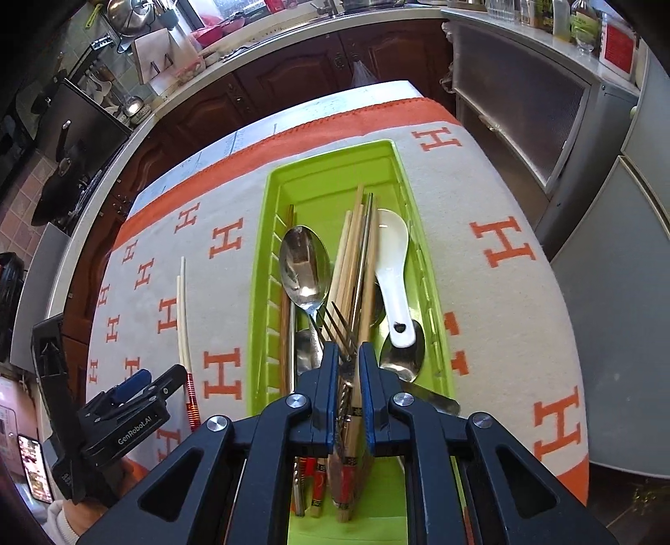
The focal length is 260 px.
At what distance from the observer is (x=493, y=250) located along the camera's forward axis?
0.181m

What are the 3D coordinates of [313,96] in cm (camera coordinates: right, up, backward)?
(-11.6, 67.7, -71.4)

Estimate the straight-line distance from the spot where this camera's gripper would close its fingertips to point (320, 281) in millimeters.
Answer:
70

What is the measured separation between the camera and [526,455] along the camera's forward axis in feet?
0.153

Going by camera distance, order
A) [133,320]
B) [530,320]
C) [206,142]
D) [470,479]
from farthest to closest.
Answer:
[206,142]
[133,320]
[530,320]
[470,479]

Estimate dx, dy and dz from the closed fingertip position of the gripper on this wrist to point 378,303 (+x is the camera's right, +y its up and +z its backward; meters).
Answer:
(0.021, 0.026, -0.049)

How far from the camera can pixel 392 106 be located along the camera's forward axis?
295 mm

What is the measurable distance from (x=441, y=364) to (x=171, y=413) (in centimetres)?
25.8

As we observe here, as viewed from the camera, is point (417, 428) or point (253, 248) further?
point (253, 248)

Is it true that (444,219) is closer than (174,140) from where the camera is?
Yes

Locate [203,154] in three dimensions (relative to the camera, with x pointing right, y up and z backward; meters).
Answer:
(-0.289, 0.270, -0.406)

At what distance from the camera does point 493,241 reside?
0.601 feet

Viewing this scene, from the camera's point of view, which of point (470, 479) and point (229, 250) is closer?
point (470, 479)

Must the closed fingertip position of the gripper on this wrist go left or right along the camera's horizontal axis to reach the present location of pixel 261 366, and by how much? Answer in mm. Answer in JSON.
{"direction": "left", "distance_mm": 56}

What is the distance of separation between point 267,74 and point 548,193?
0.899 metres

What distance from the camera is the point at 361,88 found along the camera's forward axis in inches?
14.01

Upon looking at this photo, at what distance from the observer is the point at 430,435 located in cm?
6.1

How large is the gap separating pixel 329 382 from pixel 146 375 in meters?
0.264

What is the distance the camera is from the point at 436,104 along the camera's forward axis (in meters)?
0.284

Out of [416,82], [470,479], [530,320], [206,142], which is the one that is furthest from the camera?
[206,142]

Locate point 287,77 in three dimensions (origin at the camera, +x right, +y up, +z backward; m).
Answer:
(-0.201, 0.711, -0.631)

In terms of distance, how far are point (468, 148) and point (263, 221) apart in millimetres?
230

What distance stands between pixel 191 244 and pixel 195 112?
2.572 feet

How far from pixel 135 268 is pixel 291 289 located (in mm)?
333

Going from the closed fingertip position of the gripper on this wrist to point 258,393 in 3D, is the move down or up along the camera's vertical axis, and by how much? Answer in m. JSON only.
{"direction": "down", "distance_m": 0.029}

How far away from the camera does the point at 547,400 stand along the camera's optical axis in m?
0.125

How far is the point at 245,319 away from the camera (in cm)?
21.5
